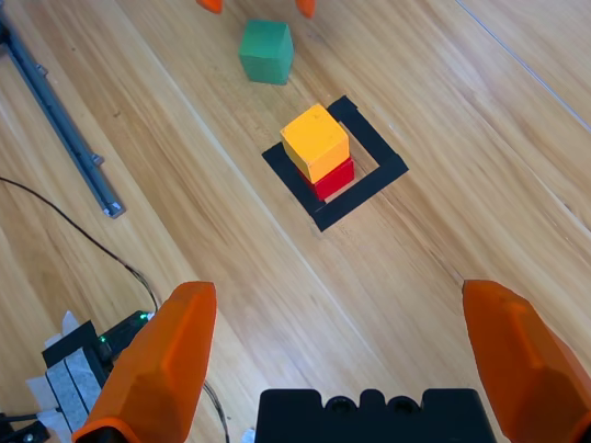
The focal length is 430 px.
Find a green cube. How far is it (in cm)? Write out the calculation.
Location: (265, 54)
Edge pixels: (240, 48), (293, 55)
Apparent span = √((293 - 240)² + (55 - 48)²) = 53 px
True span ≈ 5.3 cm
Distance = focal length · true span / apparent span = 430 · 5.3 / 53 = 43.0 cm
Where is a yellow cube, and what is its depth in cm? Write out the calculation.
Location: (317, 145)
Edge pixels: (297, 117), (335, 167)
Apparent span = √((335 - 297)² + (167 - 117)²) = 63 px
True span ≈ 5.0 cm
Distance = focal length · true span / apparent span = 430 · 5.0 / 63 = 34.1 cm
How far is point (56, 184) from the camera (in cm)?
44.1
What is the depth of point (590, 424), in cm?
9.1
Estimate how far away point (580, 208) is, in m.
0.38
